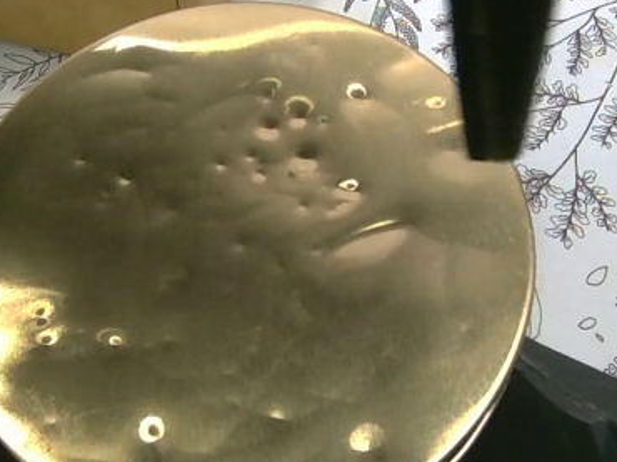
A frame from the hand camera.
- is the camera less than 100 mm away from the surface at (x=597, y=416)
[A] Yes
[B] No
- A
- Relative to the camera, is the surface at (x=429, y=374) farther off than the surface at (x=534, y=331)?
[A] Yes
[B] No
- B
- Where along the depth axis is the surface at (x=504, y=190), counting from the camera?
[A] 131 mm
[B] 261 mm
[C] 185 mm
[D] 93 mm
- D
